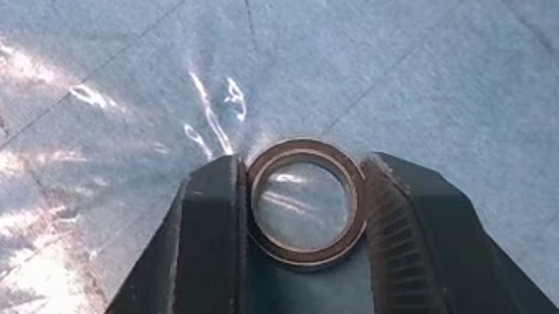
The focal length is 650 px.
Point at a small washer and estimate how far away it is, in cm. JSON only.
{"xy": [303, 151], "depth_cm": 10.9}
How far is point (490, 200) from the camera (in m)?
0.112
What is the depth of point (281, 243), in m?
0.104
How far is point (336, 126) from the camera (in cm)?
11.4
